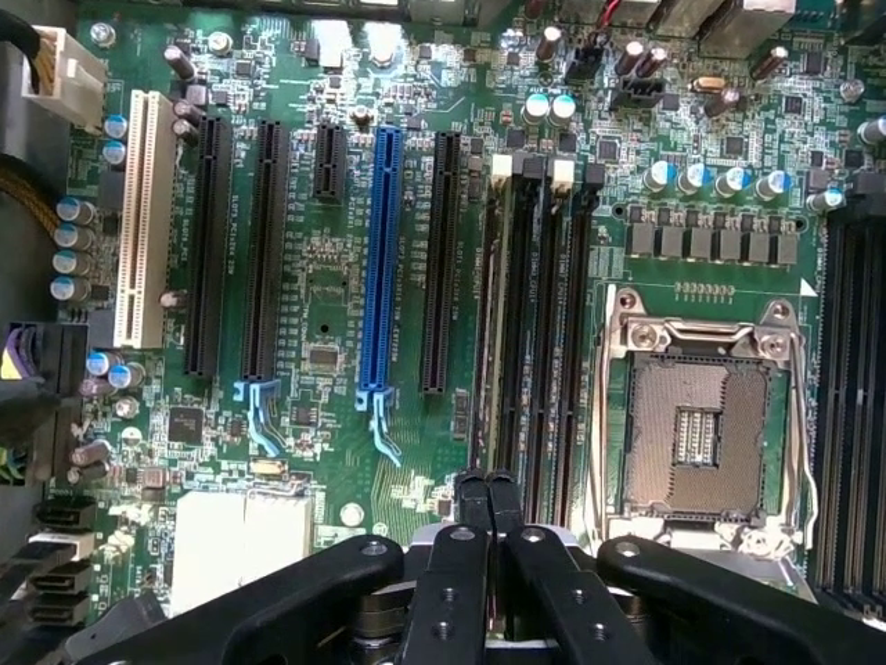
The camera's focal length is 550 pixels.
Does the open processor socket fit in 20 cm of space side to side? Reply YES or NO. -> YES
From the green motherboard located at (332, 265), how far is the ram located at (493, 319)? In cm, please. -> 6.0 cm
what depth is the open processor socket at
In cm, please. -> 19.4 cm
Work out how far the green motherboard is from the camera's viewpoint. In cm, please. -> 19.5 cm
